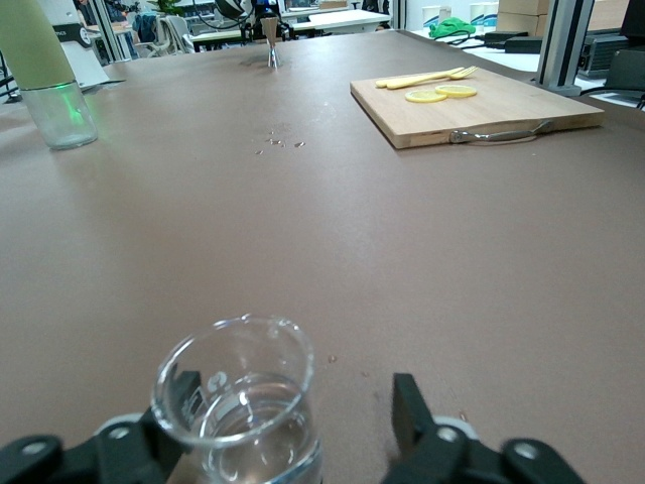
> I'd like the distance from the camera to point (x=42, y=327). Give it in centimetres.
23.0cm
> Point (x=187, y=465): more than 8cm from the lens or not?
yes
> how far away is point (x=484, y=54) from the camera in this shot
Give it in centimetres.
92.3cm
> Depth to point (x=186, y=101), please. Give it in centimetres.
77.4cm
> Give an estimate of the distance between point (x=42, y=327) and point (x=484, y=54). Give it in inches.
40.0in
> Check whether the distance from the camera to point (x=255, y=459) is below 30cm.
yes
